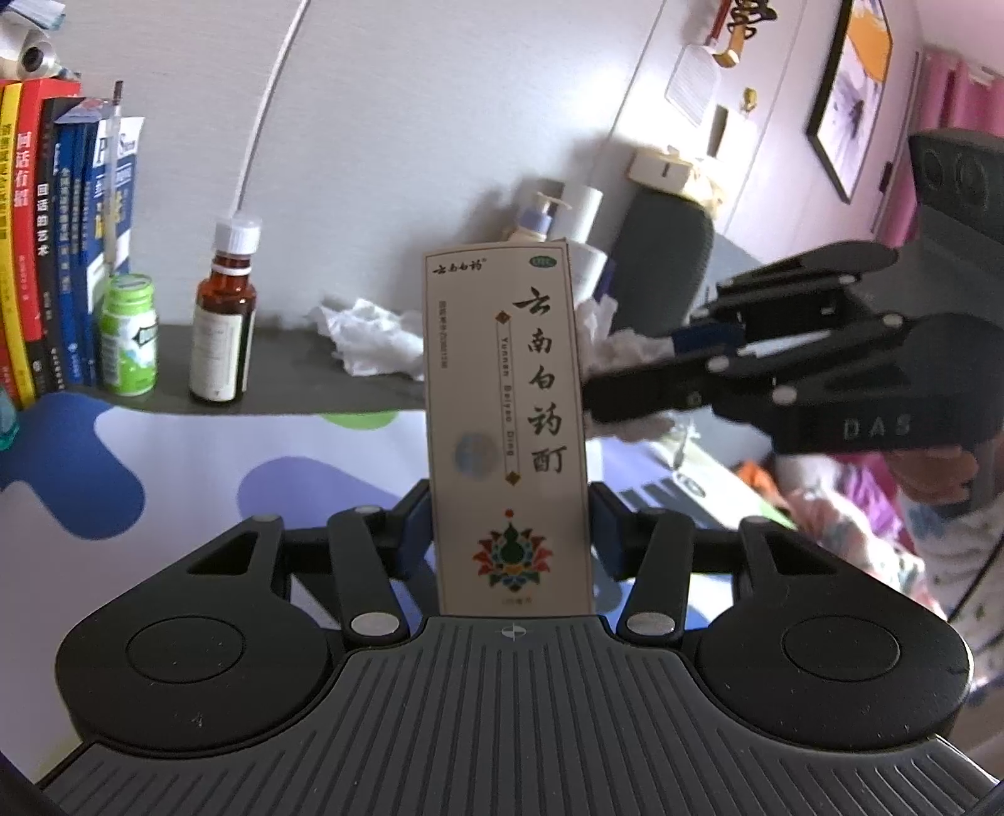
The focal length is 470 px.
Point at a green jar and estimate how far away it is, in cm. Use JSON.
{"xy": [128, 336], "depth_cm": 23.4}
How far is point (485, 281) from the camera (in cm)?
15.4
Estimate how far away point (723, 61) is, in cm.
52.1
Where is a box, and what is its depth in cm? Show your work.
Location: (508, 427)
Edges: (427, 434), (583, 426)
Apparent size = √((583 − 427)² + (434 − 426)²) = 156 px
True size ≈ 5.0 cm
Distance from the camera = focal length × true size / apparent size = 470 × 5.0 / 156 = 15.1 cm
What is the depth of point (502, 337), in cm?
15.1
